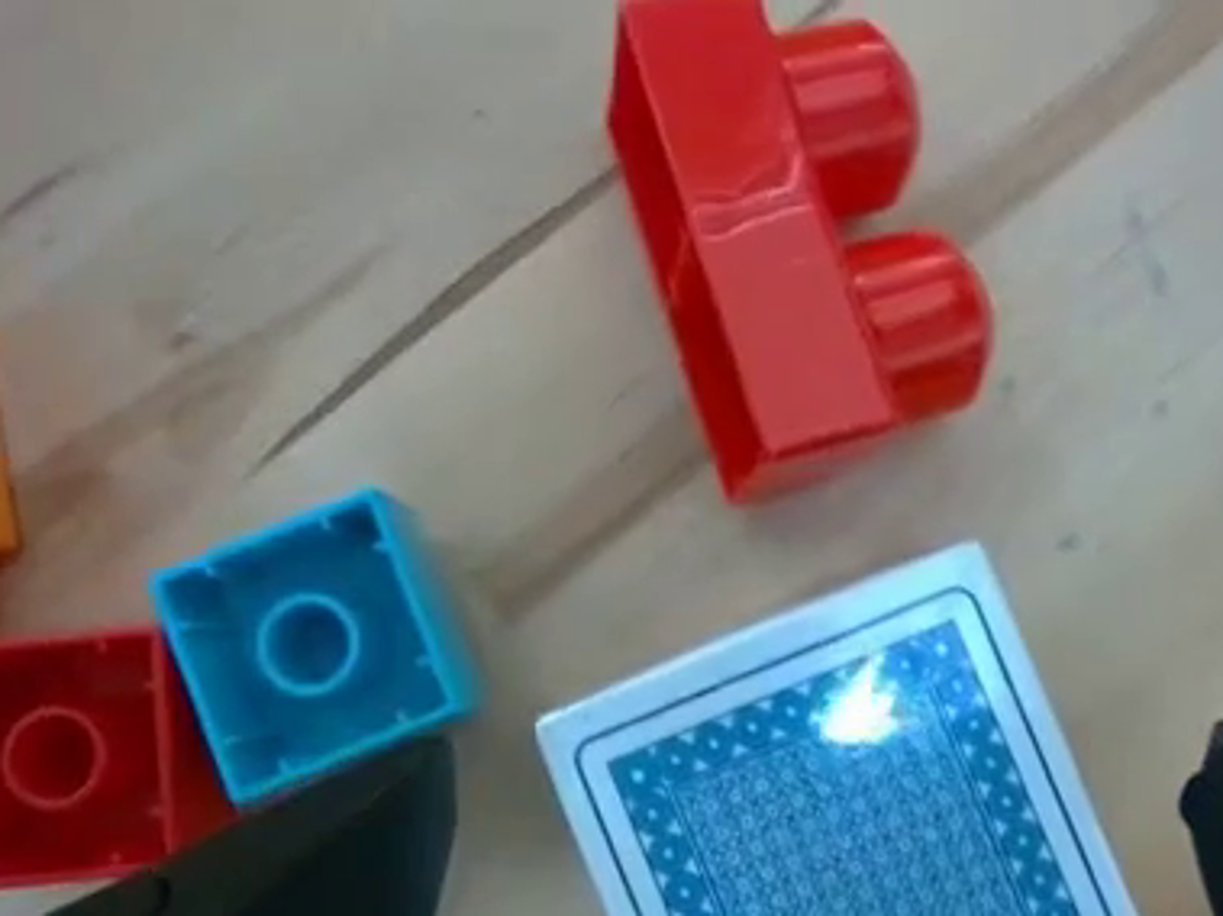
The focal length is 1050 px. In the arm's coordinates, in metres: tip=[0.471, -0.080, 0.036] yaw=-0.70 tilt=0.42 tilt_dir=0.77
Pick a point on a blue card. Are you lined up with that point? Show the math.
Blue card: pixel (876, 869)
Going straight down, the gripper lands at: (792, 748)
Gap right in the image ≈ 0.011 m
Gap up in the image ≈ -0.016 m
Image right, in the arm's axes = (cos(yaw), sin(yaw)) = (cos(-0.70), sin(-0.70)) = (0.765, -0.644)
Image up, in the arm's axes = (-sin(yaw), cos(yaw)) = (0.644, 0.765)
Move = gap right × image right + gap up × image up = 0.011 × (0.765, -0.644) + (-0.016) × (0.644, 0.765) = (-0.002, -0.019) m
New position = tip + move = (0.471, -0.080) + (-0.002, -0.019) = (0.469, -0.099) m
Length of the move = √((-0.002)² + (-0.019)²) = 0.019 m
Lined up (within 0.02 m)? 0.019 < 0.02, so yes
